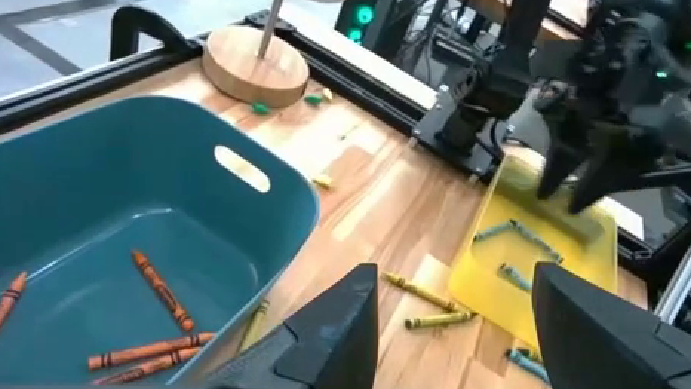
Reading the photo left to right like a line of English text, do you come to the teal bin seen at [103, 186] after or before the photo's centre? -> Before
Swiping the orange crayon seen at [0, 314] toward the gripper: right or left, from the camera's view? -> Right
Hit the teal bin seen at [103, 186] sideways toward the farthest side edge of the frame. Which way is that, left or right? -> Right
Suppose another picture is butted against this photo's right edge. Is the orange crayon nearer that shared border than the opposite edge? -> No
